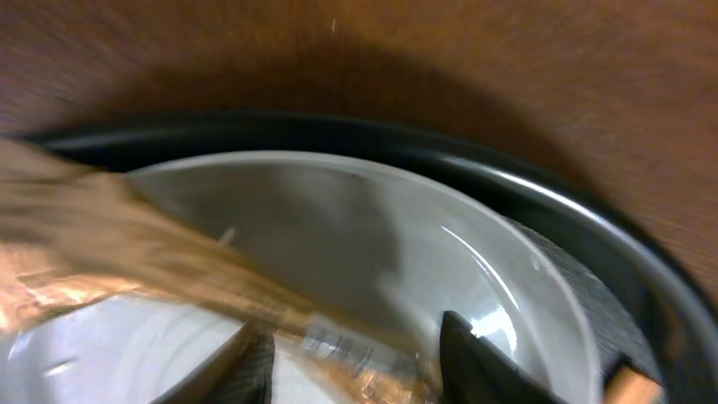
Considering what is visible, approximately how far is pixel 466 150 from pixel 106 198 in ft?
0.256

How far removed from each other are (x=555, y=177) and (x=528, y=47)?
0.133 ft

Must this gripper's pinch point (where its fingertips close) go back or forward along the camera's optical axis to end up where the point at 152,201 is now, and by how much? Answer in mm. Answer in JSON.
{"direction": "back", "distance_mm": 19}

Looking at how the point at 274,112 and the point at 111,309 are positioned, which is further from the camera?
the point at 111,309

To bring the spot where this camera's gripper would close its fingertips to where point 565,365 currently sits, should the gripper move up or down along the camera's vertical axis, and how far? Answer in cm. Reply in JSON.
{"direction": "down", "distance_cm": 2.2}

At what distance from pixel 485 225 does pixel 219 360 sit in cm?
7.0

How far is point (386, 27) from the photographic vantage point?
0.322 feet

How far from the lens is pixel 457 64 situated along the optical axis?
10.3cm

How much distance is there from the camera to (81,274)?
2.58 inches

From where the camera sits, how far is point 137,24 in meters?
0.093

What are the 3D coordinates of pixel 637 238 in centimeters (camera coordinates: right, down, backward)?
(7.7, 1.0, -10.0)

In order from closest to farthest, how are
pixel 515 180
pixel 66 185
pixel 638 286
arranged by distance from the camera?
pixel 66 185 < pixel 515 180 < pixel 638 286

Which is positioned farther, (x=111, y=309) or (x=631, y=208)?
(x=631, y=208)

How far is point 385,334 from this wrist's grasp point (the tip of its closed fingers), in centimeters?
1.8

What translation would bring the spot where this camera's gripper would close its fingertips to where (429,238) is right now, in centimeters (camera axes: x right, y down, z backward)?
(2.0, -2.4, -0.6)

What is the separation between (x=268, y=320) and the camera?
78 mm

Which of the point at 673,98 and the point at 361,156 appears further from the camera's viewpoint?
the point at 673,98

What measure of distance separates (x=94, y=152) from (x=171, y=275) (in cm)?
3.1

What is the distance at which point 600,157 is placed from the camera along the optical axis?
0.119m

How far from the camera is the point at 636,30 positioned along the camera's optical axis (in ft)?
0.355

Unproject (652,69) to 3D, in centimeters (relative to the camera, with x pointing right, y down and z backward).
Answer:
(9.1, -4.2, -11.3)

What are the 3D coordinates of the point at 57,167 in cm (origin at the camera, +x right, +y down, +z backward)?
(-5.9, -0.7, -7.1)

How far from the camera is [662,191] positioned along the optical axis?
12.7cm

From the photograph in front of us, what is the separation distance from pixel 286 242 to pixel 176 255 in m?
0.033

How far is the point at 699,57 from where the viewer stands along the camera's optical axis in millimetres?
113

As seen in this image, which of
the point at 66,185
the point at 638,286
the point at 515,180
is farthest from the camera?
the point at 638,286

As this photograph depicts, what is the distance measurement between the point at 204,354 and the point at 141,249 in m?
0.061
